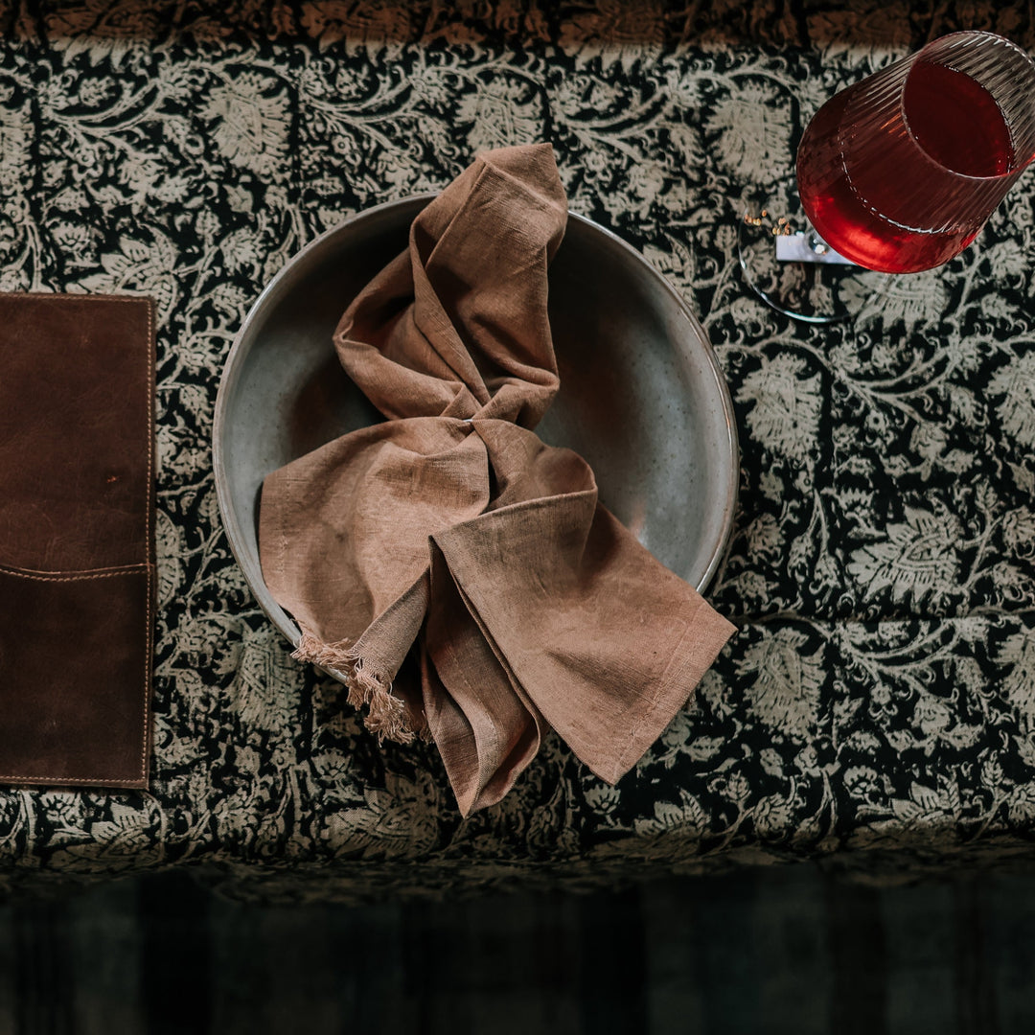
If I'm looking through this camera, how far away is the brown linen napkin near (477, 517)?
56.9 cm.
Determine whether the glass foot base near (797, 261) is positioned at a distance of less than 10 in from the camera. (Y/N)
N.
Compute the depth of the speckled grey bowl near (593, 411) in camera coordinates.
66.7 cm.
